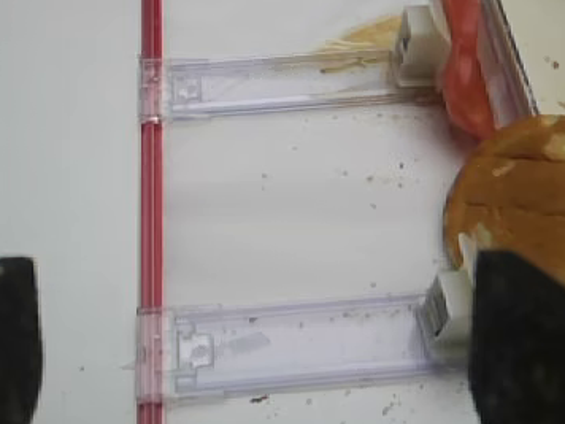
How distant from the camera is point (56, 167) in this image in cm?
38.1

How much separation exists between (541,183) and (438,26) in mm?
89

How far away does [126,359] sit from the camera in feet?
1.106

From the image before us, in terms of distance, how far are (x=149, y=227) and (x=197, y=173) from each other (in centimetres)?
3.6

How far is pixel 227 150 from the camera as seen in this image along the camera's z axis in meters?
0.386

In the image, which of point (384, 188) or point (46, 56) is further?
point (46, 56)

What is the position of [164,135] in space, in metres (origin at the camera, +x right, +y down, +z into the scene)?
(-0.060, -0.038, 0.390)

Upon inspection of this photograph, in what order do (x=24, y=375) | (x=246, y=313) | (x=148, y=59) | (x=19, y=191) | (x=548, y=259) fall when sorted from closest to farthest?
1. (x=24, y=375)
2. (x=548, y=259)
3. (x=246, y=313)
4. (x=19, y=191)
5. (x=148, y=59)

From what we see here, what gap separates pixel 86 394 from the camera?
0.330 metres

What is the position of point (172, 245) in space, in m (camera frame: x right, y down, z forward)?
(-0.051, 0.015, 0.362)

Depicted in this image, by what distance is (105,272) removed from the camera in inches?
13.99

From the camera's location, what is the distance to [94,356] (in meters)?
0.338

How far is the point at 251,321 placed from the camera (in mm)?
345

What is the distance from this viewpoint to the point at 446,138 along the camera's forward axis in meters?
0.388

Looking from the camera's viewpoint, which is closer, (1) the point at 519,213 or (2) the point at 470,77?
(1) the point at 519,213

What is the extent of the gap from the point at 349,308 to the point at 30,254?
14.7 cm

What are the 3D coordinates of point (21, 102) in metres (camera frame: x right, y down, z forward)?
(-0.137, -0.057, 0.399)

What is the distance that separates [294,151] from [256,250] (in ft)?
0.185

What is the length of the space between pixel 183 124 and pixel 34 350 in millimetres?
282

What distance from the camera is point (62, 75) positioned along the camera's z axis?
407mm

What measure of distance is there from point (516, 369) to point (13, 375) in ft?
0.222

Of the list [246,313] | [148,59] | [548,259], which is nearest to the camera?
[548,259]
